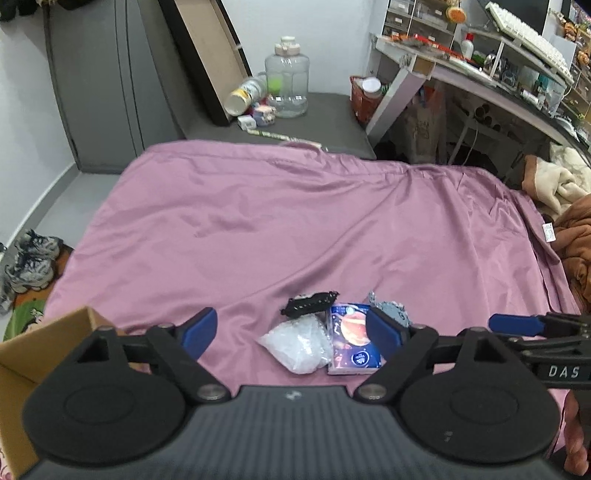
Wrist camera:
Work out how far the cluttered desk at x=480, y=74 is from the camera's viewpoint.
I'd estimate 35.4 cm.
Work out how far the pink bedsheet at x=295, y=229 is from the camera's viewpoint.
I'd estimate 37.7 cm.
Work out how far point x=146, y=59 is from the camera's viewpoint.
I'd estimate 78.1 cm.
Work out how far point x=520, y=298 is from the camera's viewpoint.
I'd estimate 33.4 cm.
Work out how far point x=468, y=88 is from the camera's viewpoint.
I'd estimate 39.6 cm.
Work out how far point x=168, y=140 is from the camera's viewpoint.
I'd estimate 106.9 cm.
